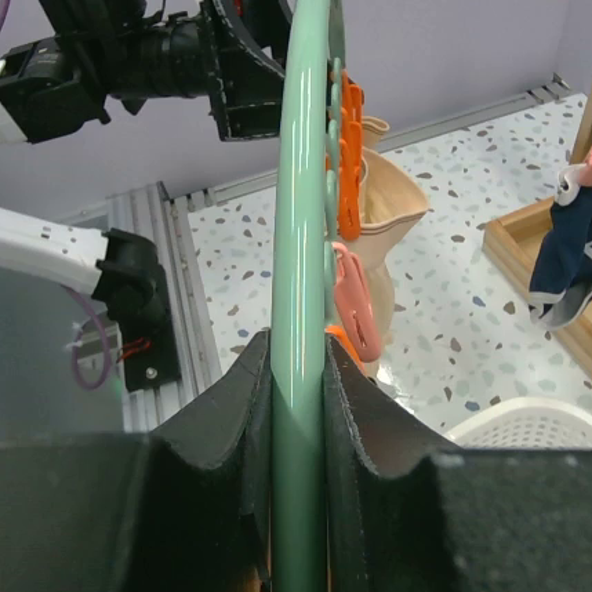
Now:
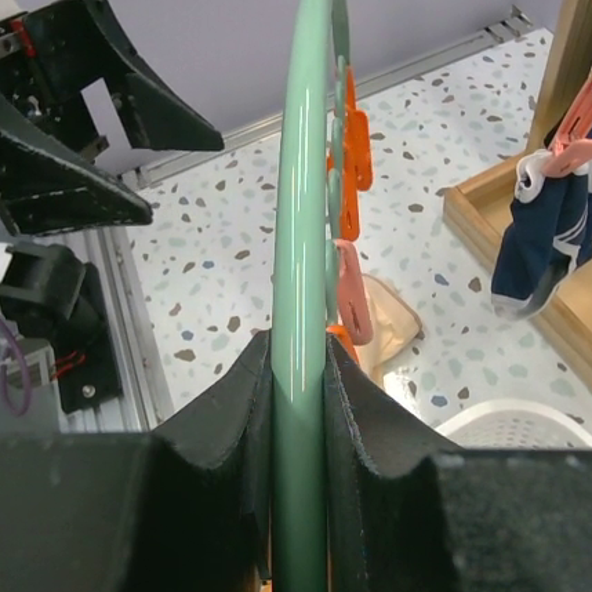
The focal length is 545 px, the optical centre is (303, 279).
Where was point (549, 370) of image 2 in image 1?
[576, 386]
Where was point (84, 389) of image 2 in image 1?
[148, 371]
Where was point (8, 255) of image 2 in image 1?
[105, 239]
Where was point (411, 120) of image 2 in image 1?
[457, 164]
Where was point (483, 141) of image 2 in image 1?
[522, 185]
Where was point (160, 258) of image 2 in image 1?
[222, 266]
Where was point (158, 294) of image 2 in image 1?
[218, 296]
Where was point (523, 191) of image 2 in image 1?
[562, 194]
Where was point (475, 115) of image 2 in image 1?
[515, 163]
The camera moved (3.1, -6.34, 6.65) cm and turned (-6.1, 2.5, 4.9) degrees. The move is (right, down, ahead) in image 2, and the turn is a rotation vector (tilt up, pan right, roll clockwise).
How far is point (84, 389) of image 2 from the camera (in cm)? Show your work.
In image 1: (148, 371)
Lens distortion: small
Without the rotation = (148, 371) rotated by (6.1, -2.5, -4.9) degrees = (130, 327)
Disparity in y = 327 - 389 = -62 px
Pixels from centre = 327 - 279 = 48 px
Depth = (focal length * move down - pixels from centre * move ahead) / disparity = (545 * (-6.34) - 48 * 6.65) / (-62) = (-3455.3 - 319.2) / (-62) = -3774.5 / (-62) = 60.9 cm
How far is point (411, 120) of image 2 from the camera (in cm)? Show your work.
In image 1: (457, 164)
Lens distortion: small
Without the rotation = (457, 164) rotated by (6.1, -2.5, -4.9) degrees = (423, 91)
Disparity in y = 91 - 120 = -29 px
Pixels from centre = 91 - 279 = -188 px
Depth = (focal length * move down - pixels from centre * move ahead) / disparity = (545 * (-6.34) - (-188) * 6.65) / (-29) = (-3455.3 - (-1250.2)) / (-29) = -2205.1 / (-29) = 76.0 cm
